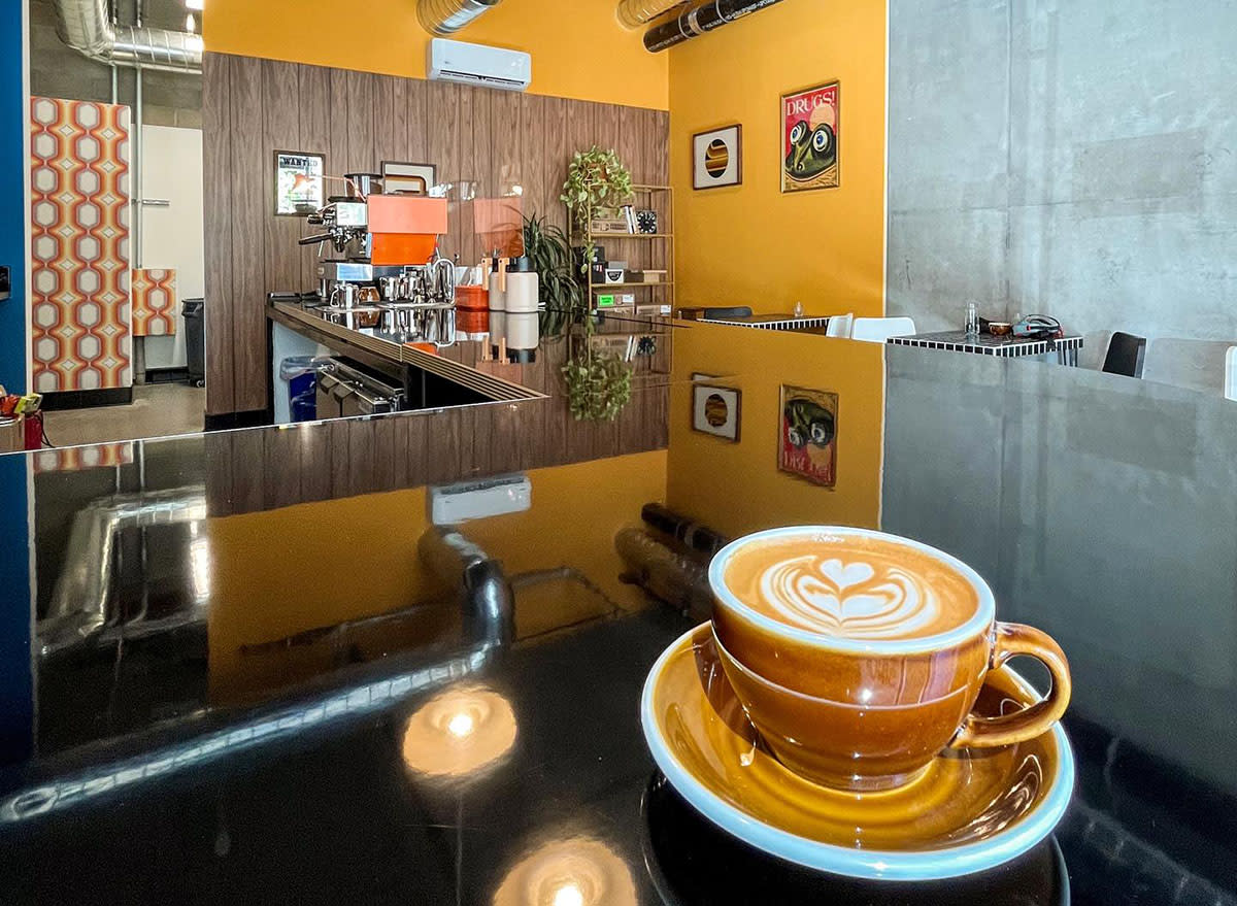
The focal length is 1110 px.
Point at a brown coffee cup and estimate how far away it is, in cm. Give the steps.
Position in the image: (867, 652)
Endpoints: (713, 596), (1058, 716)
Span in the image = √((1058 - 713)² + (716 - 596)²) = 365 px
Actual span ≈ 13.4 cm
Distance from the camera = focal length × actual span / span in the image = 1110 × 13.4 / 365 = 40.8 cm
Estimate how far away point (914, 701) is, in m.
0.39
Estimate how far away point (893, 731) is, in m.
0.40
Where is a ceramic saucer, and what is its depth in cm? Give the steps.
Position in the image: (853, 824)
Endpoints: (644, 738), (1052, 824)
Span in the image = √((1052 - 644)² + (824 - 738)²) = 417 px
Actual span ≈ 15.5 cm
Distance from the camera = focal length × actual span / span in the image = 1110 × 15.5 / 417 = 41.3 cm
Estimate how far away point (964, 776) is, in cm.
42.3
